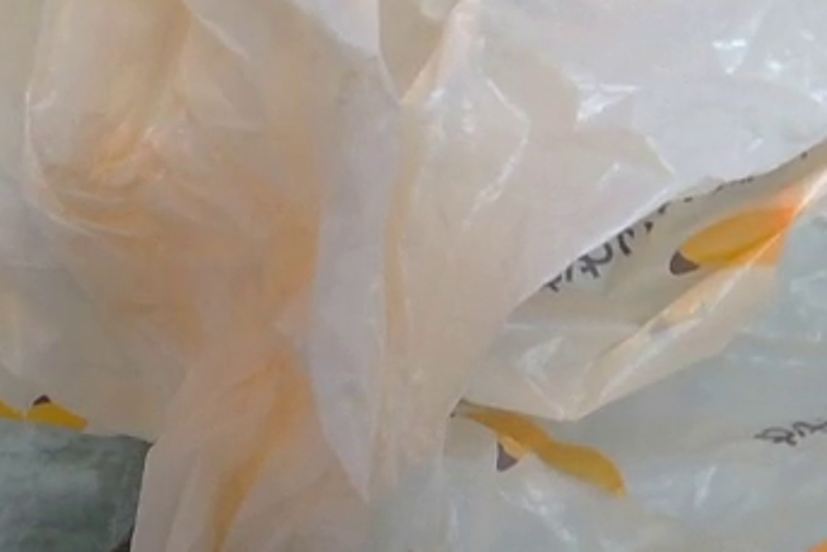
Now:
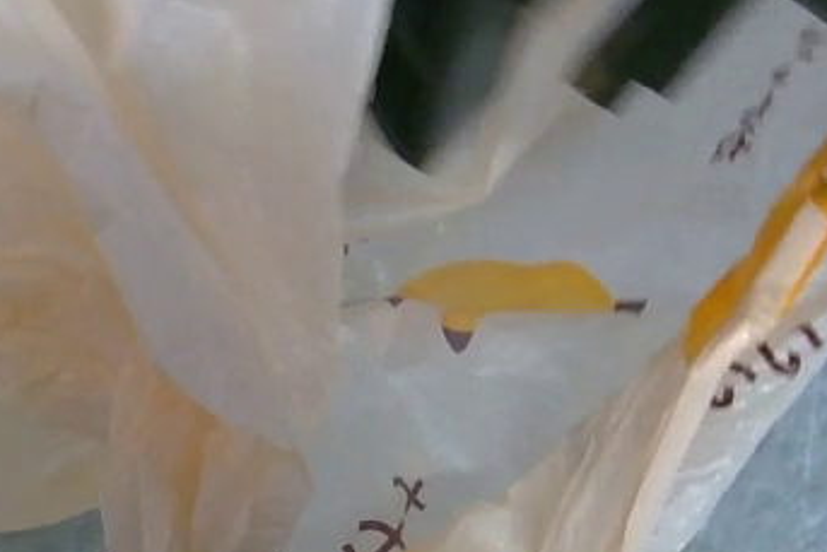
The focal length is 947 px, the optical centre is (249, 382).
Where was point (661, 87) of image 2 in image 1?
moved
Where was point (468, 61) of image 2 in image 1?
moved
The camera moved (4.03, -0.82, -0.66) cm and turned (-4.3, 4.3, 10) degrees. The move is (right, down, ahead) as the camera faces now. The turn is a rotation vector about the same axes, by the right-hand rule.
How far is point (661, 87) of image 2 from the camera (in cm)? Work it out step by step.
Match in image 1: it moved, so can't triangulate
Depth by eye: about 14.4 cm
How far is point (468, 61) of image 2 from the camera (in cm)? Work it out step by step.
Match in image 1: it moved, so can't triangulate
Depth by eye: about 13.8 cm
